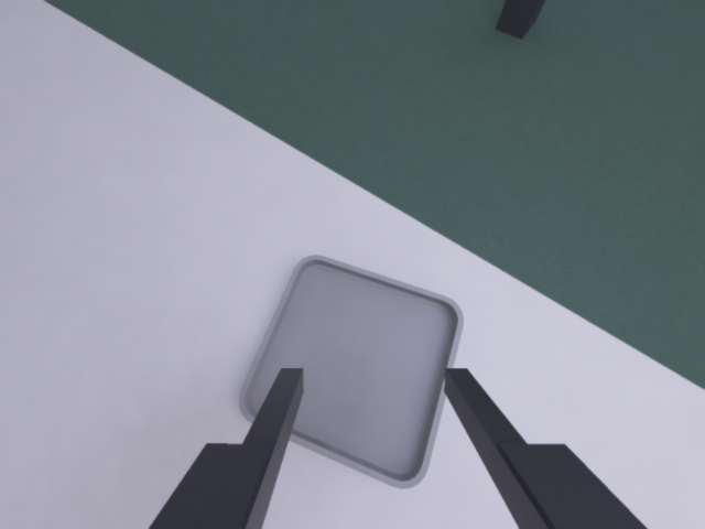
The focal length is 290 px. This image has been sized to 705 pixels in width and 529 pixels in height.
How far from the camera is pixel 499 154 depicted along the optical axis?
1.39 metres

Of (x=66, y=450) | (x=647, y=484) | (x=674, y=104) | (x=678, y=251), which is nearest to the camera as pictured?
(x=647, y=484)

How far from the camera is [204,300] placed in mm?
349

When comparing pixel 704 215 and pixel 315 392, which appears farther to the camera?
pixel 704 215

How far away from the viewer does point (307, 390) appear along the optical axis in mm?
307

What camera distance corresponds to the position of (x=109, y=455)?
302 mm

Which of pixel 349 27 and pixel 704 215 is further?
pixel 349 27

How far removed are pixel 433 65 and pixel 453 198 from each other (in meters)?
0.82

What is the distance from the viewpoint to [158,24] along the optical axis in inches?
72.37

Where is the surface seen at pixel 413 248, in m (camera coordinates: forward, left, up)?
(0.354, -0.073, 0.019)

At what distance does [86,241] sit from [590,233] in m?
1.60

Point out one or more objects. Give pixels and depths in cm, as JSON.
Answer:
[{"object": "tray", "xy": [360, 367], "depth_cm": 31.2}]

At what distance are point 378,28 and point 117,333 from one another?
2041 mm

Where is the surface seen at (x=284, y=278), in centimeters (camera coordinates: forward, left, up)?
(35.2, 8.1, -1.6)

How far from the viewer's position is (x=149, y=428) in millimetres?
308

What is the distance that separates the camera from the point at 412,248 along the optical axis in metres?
0.35

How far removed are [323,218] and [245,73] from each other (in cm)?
173.4

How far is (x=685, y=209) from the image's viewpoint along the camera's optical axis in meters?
1.25
